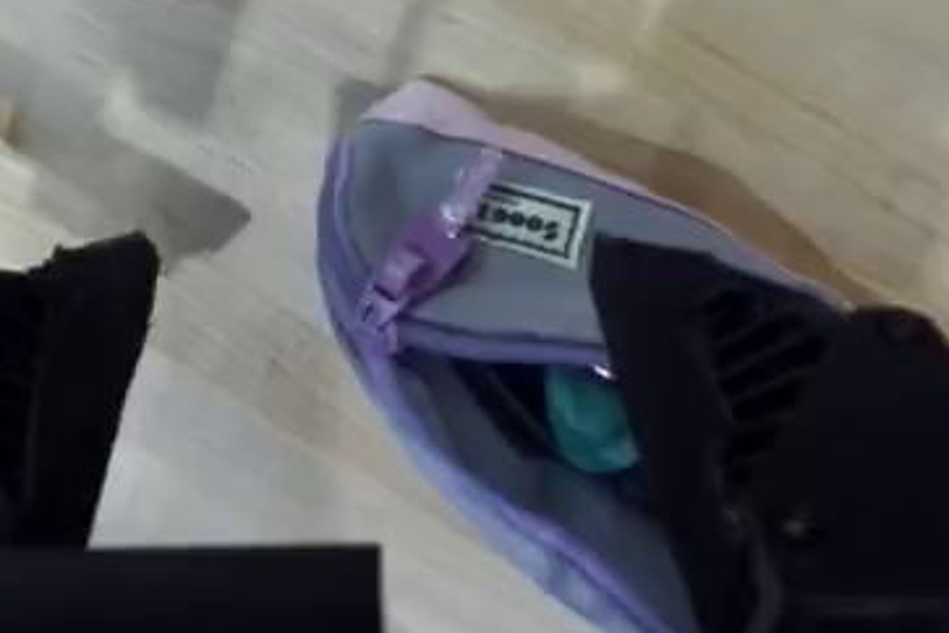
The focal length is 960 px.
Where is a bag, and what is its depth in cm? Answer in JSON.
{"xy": [469, 210], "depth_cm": 26.4}
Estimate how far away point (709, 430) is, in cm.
12.8
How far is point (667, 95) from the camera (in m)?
0.303
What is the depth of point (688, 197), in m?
0.309
